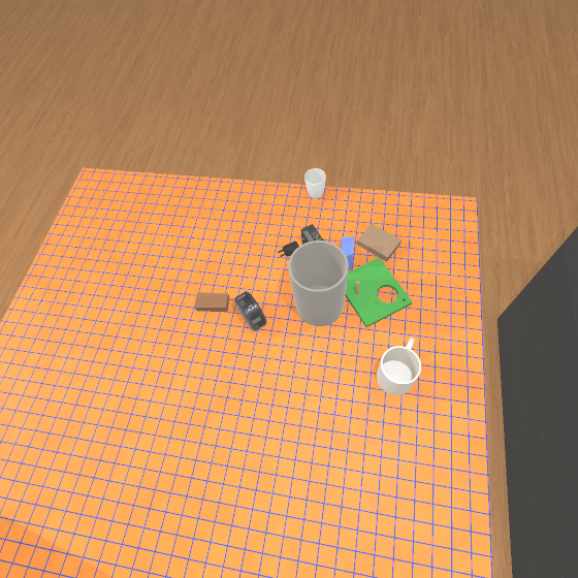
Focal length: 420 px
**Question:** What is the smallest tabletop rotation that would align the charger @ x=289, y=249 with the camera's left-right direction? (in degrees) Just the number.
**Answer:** 25

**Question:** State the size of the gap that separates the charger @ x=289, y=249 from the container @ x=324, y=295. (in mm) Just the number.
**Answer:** 90

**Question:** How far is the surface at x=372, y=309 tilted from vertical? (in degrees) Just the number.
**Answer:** 89

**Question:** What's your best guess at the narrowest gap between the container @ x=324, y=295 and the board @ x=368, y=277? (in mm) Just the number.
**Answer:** 7

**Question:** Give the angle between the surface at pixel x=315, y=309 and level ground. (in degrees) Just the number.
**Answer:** 89

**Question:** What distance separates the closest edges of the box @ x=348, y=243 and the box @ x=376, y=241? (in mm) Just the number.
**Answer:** 26

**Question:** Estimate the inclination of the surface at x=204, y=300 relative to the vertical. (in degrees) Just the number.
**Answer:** 90

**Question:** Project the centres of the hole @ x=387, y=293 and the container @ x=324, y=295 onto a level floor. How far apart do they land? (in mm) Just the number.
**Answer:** 151

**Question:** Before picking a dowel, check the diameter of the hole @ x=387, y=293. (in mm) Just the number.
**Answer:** 46

